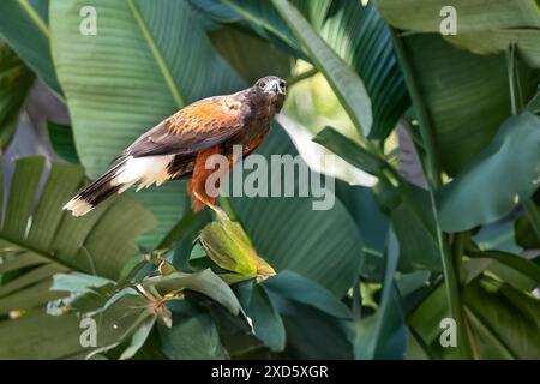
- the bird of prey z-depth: 9 ft
